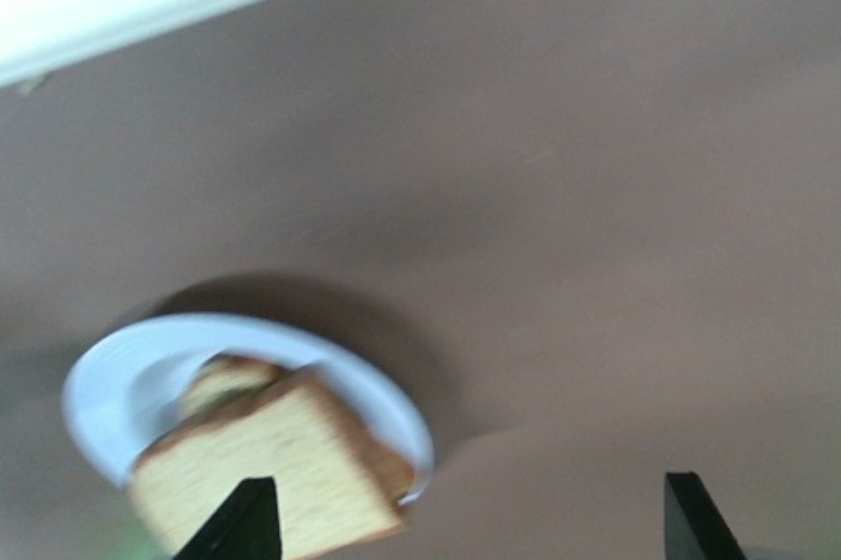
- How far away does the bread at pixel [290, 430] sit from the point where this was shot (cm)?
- About 36.9 centimeters.
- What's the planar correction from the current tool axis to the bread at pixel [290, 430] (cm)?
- 11.6 centimeters left, then 6.8 centimeters down.
